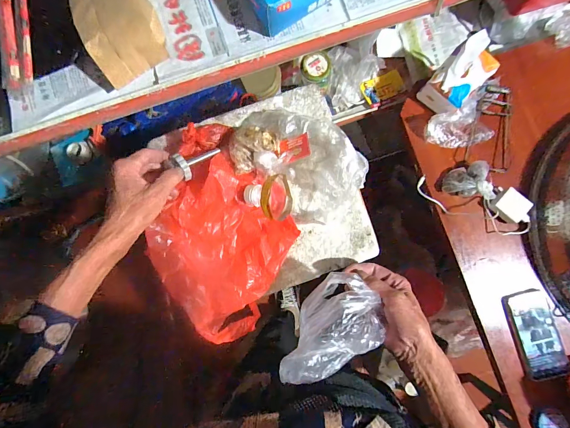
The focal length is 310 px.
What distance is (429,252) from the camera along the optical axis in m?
0.864

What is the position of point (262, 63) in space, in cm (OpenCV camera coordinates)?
(-3.2, -20.7, 43.3)

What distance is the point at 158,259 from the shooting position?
17.24 inches

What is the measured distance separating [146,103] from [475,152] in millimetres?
646

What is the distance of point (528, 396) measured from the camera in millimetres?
621

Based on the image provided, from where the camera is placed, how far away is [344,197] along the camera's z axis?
1.464ft

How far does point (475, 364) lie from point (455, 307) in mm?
212

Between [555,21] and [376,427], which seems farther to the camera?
[555,21]

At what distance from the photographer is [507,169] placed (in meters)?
0.665

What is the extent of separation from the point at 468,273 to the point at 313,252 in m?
0.394

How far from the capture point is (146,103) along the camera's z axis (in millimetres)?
440

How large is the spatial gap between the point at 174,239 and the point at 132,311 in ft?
0.759

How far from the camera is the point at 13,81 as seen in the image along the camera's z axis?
38.9cm

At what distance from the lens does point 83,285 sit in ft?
1.064

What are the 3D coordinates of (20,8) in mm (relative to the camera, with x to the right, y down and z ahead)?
(-354, -275, 420)

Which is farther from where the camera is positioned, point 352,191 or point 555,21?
point 555,21

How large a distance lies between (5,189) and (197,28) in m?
0.675

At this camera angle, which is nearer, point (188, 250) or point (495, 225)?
point (188, 250)

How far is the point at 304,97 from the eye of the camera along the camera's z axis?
0.485m

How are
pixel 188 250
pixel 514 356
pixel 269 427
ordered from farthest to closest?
pixel 514 356
pixel 188 250
pixel 269 427

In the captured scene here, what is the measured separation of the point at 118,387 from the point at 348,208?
0.497 metres

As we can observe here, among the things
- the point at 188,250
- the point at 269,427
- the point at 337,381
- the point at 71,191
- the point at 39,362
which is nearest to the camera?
the point at 269,427

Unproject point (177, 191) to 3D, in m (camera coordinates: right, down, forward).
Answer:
(-0.152, -0.032, 0.440)
